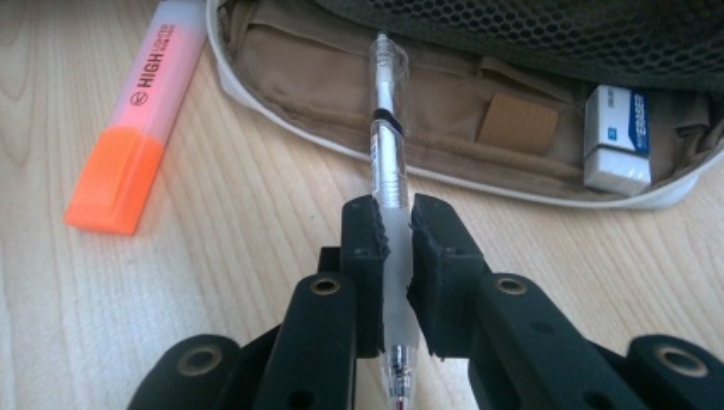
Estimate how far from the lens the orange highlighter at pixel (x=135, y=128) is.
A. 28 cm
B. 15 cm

B. 15 cm

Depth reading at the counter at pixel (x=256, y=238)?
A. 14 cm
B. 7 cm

A. 14 cm

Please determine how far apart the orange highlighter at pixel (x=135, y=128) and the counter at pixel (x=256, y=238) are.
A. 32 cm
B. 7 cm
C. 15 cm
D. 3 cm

B. 7 cm

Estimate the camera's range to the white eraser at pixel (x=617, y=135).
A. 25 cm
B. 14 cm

B. 14 cm

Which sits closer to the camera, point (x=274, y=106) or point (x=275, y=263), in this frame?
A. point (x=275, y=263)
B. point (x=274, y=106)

A. point (x=275, y=263)

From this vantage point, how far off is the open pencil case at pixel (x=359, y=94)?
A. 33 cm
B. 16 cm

B. 16 cm

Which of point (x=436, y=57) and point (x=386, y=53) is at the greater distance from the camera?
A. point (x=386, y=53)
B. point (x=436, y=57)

B. point (x=436, y=57)

